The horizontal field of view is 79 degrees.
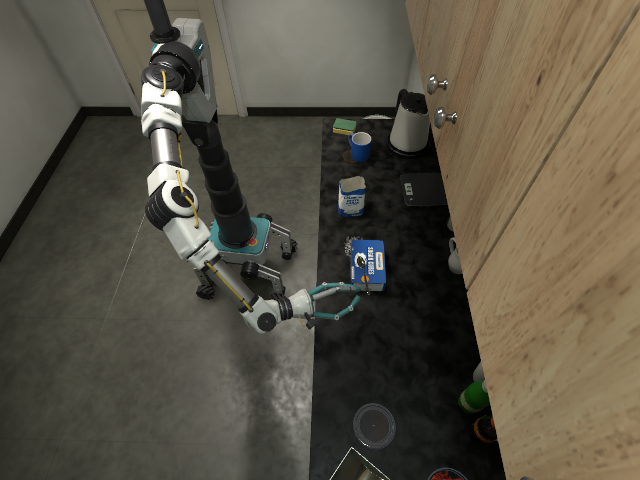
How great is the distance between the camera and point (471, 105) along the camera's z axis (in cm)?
56.0

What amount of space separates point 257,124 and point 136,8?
1.077 meters

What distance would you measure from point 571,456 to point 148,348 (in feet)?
6.903

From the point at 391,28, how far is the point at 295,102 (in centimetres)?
88.6

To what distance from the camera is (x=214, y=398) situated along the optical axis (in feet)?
6.256

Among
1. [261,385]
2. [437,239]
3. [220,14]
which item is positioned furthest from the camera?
[220,14]

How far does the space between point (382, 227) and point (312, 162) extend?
5.066 ft

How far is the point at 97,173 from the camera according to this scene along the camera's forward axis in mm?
2833

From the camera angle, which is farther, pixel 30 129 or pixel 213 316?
pixel 30 129

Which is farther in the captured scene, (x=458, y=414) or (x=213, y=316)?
(x=213, y=316)

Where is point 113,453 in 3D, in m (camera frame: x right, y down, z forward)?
(-0.940, 0.972, 1.776)

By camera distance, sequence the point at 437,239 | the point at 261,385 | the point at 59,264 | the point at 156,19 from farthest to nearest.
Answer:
the point at 59,264, the point at 261,385, the point at 437,239, the point at 156,19

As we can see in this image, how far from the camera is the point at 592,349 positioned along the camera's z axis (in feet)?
0.964

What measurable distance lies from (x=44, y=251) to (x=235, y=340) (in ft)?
4.598

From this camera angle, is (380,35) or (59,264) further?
(380,35)

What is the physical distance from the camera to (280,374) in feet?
6.457

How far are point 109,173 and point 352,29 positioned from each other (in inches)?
78.22

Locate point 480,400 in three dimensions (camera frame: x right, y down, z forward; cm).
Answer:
(39.3, 39.3, 95.5)

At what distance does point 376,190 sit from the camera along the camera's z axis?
5.045ft

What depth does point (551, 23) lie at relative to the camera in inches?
13.98

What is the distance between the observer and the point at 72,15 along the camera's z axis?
8.482 ft

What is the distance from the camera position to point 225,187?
164.3cm

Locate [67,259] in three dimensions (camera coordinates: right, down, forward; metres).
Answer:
(-1.553, 0.120, 2.400)
